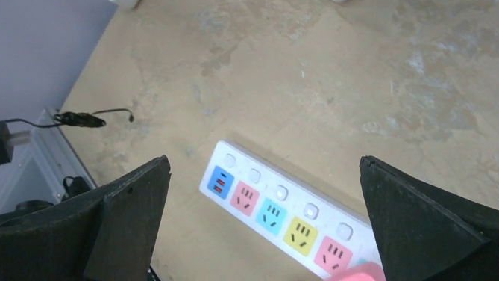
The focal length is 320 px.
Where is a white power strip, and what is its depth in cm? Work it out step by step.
Location: (312, 228)
Opposite edges: (206, 170), (370, 262)
Apparent span = √((370 - 206)² + (262 - 170)²) = 188 px
True span ≈ 22.9 cm
Distance = focal length · true span / apparent span = 320 · 22.9 / 188 = 39.0 cm
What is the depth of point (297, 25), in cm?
44.7
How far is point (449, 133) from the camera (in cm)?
34.2
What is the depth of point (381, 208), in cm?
11.9
